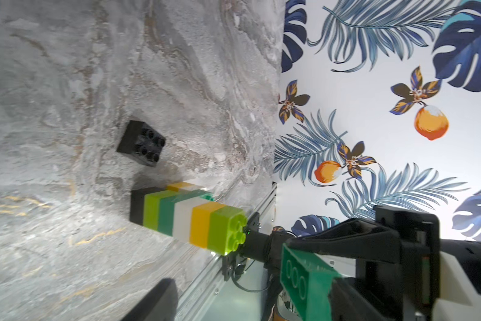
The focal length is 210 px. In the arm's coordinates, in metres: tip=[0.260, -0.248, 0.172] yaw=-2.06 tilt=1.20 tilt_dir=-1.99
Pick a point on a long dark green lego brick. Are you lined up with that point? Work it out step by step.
Long dark green lego brick: pixel (167, 201)
Going straight down, the gripper lands at: (48, 215)
Gap right in the image ≈ 0.064 m
Gap up in the image ≈ -0.014 m, after correcting for the viewing angle (in raw pixels, the point is above the landing spot)
Image right, in the arm's axes = (cos(yaw), sin(yaw)) = (cos(-2.06), sin(-2.06)) = (-0.470, -0.883)
Image up, in the arm's axes = (-sin(yaw), cos(yaw)) = (0.883, -0.470)
Move = gap right × image right + gap up × image up = 0.064 × (-0.470, -0.883) + (-0.014) × (0.883, -0.470) = (-0.042, -0.050) m
Target = tip + move = (0.260, -0.248) + (-0.042, -0.050) = (0.218, -0.298) m
Length of the move = √((-0.042)² + (-0.050)²) = 0.065 m
Lined up (within 0.02 m)? 0.065 ≥ 0.02, so no
